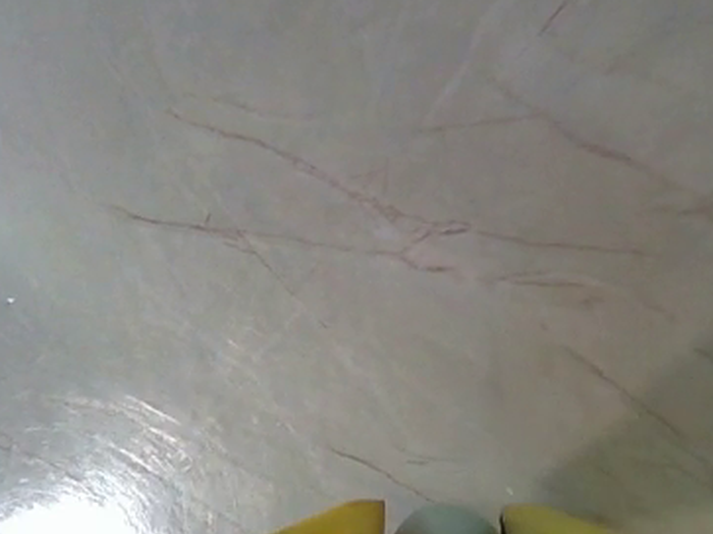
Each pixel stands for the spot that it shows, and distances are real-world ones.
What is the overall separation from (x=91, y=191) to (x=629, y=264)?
0.286ft

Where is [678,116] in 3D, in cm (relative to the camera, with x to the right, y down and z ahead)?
(3.3, -1.5, 7.6)

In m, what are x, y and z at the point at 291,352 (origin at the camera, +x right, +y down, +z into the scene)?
(-0.009, 0.013, 0.116)

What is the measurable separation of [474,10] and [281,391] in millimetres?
64

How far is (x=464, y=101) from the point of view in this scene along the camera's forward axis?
88 millimetres

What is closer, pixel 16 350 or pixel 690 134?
pixel 690 134

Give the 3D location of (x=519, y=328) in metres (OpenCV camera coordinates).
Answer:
(0.020, 0.008, 0.094)

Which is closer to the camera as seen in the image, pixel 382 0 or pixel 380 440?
pixel 382 0

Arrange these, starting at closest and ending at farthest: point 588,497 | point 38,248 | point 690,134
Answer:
point 690,134 < point 588,497 < point 38,248

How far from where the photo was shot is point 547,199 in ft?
0.28

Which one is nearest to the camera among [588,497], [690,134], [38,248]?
[690,134]

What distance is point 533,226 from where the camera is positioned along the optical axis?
0.09 metres

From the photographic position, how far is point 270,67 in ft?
0.33

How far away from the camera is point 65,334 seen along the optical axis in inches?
5.75

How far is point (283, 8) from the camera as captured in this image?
3.85 inches

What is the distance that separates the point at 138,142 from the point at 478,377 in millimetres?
62

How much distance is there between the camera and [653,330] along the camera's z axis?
8.4 centimetres

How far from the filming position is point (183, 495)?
0.14m

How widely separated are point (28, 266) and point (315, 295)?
0.06 metres

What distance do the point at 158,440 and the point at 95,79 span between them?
0.06 meters

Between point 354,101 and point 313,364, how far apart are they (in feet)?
0.13

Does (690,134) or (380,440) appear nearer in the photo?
(690,134)

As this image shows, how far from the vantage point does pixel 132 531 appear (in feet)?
0.51
